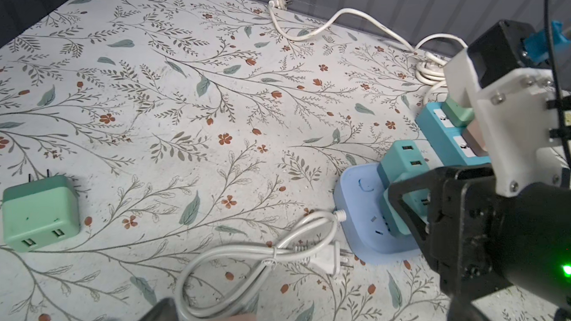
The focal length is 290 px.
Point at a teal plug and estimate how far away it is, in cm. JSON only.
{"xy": [41, 209], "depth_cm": 22.4}
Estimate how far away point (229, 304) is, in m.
0.236
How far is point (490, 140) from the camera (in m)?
0.167
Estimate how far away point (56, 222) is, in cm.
22.2
